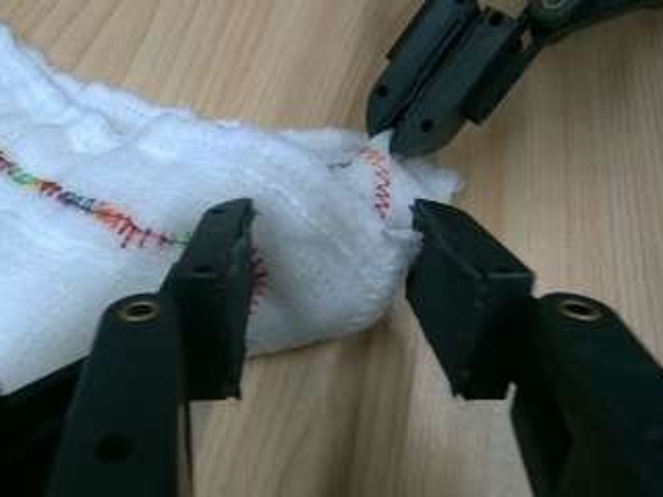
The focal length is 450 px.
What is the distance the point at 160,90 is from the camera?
153 millimetres

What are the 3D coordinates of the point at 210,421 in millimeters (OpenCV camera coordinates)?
(-29, 41, 105)

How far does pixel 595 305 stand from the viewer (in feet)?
0.240

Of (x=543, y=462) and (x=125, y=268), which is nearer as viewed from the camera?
(x=543, y=462)

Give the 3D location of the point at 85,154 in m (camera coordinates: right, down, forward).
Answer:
(-0.069, -0.027, 0.121)

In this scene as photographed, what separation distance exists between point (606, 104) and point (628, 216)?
0.046 m

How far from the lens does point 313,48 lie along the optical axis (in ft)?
0.547

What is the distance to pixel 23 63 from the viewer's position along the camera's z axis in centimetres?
14.6

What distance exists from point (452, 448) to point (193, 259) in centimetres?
7.6

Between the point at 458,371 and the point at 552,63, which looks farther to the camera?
the point at 552,63

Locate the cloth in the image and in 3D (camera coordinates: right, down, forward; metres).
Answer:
(17, 257), at (-0.067, 0.002, 0.091)

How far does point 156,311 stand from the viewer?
6.8 centimetres

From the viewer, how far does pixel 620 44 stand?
176 millimetres

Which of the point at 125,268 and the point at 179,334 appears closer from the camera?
the point at 179,334

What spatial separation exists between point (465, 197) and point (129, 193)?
95 millimetres

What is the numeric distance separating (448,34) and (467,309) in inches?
2.76

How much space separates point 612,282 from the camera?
12.9cm

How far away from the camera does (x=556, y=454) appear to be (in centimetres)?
6.5
